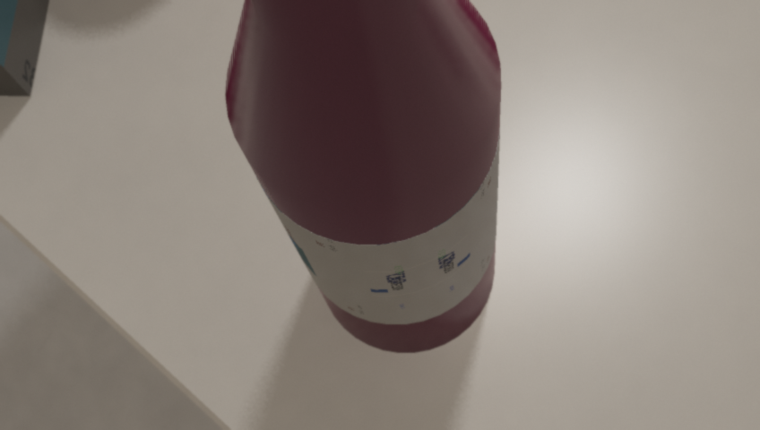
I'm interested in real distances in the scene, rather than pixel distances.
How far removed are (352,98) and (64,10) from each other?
0.250 meters

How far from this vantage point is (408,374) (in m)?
0.336

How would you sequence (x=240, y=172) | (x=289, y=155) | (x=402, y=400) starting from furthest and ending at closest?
(x=240, y=172)
(x=402, y=400)
(x=289, y=155)

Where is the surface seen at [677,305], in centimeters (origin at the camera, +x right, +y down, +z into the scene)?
(9.8, 3.0, 33.5)

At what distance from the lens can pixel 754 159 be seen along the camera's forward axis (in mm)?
350

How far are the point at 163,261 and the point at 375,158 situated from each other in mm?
179

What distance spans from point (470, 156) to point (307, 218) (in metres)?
0.039

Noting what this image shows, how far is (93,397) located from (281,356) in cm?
92.2

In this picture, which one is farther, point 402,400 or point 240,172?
point 240,172

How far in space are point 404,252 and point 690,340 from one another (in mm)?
137

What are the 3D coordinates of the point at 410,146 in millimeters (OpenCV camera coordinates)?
(6, -13, 198)

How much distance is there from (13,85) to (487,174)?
0.717 feet

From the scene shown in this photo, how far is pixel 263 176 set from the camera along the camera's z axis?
0.704 feet

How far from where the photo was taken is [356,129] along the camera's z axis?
19.1 cm

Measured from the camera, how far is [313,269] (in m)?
0.277

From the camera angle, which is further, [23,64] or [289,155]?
[23,64]

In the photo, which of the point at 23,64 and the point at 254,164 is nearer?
the point at 254,164

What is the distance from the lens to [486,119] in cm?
21.1

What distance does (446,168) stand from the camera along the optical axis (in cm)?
20.8

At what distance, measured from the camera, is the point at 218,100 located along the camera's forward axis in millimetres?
378

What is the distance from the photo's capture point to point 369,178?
20.2 cm

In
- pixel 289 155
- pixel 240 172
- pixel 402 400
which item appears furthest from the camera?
pixel 240 172

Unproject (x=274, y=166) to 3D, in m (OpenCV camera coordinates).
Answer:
(-0.022, -0.010, 0.208)
